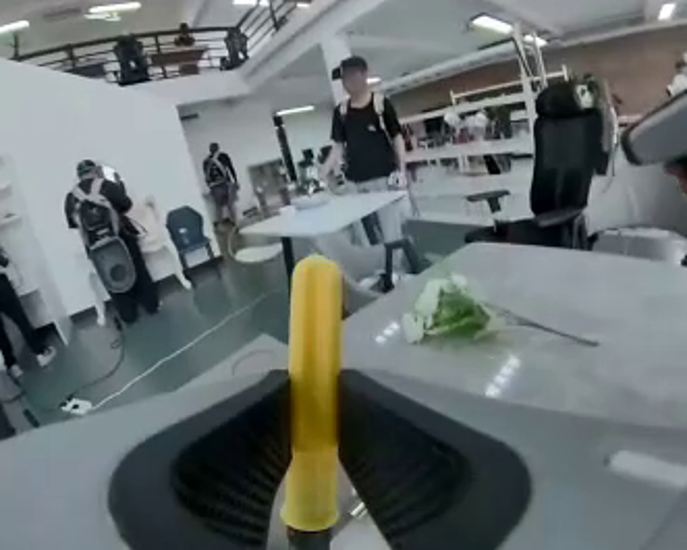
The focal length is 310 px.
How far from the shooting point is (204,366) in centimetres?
190.6

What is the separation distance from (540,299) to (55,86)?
4094 millimetres

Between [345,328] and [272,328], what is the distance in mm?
1644

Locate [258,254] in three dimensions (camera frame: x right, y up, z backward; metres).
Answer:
(-0.634, 0.147, -2.279)

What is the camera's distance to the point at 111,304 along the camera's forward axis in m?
3.023

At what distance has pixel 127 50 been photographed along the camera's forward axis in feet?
11.942

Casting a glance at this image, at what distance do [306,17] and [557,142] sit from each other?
3.488 metres

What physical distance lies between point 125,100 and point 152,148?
0.637m

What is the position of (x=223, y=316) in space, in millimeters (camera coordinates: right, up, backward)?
(-981, -362, -2485)

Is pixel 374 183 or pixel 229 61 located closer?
pixel 374 183

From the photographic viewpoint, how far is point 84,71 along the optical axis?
3270mm

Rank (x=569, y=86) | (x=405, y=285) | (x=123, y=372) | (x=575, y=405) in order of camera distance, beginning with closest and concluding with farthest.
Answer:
(x=575, y=405) → (x=405, y=285) → (x=569, y=86) → (x=123, y=372)

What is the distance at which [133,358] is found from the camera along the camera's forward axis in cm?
207.1

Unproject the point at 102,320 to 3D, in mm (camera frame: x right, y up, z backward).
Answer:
(-2397, -551, -2672)

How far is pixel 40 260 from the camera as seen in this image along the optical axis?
2.359m

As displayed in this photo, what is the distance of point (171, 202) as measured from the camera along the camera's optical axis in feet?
10.716

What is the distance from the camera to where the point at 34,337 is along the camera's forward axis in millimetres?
2057

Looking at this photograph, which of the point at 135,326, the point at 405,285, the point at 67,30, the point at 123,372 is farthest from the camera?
the point at 67,30

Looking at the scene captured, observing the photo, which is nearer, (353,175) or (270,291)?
(353,175)

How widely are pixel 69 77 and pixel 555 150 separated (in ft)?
13.964

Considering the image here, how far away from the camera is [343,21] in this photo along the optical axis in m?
2.892

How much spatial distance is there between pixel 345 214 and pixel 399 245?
13.03 inches
